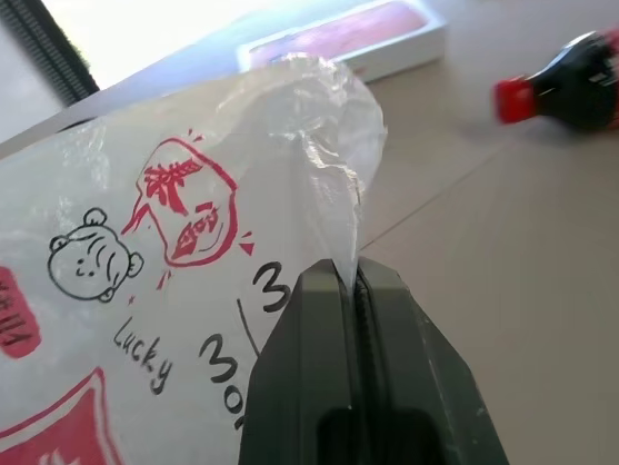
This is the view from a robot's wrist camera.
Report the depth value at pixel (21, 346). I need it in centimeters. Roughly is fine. 16cm
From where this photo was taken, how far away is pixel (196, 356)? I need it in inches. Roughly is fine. 5in
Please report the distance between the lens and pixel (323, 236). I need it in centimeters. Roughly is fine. 10cm
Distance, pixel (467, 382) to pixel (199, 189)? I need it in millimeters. 115mm
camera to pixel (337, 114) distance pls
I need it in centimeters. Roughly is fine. 13cm
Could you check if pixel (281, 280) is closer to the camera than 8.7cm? no
